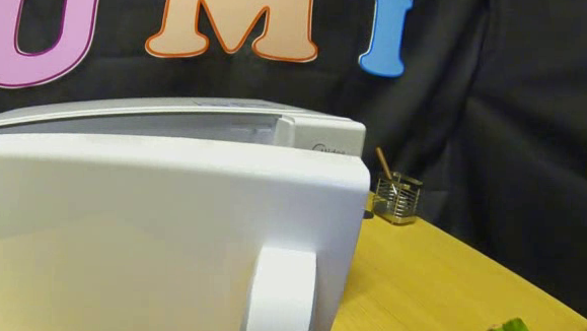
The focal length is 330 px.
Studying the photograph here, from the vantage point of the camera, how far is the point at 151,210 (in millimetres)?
101

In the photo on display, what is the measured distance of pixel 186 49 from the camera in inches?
22.07

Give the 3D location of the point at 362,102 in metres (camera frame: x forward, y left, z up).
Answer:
(0.776, -0.169, 0.181)

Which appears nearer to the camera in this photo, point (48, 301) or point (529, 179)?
point (48, 301)

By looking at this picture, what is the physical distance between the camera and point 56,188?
0.099 m

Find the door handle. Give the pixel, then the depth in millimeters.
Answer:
(278, 320), 83 millimeters

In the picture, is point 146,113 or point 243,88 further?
point 243,88

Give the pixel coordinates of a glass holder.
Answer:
(396, 197)

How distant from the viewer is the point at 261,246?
0.343 feet

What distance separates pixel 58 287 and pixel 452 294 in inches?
19.22

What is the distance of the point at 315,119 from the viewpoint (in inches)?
10.48

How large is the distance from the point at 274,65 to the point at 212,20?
165 mm

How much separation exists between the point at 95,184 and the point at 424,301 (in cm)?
43.3

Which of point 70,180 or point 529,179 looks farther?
point 529,179

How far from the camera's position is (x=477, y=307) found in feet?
1.259

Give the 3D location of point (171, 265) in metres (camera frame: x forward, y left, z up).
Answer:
(0.106, 0.044, -0.040)

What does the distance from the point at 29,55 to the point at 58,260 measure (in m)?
0.579

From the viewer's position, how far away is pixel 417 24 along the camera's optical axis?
77.2cm

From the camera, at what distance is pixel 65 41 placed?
452 millimetres
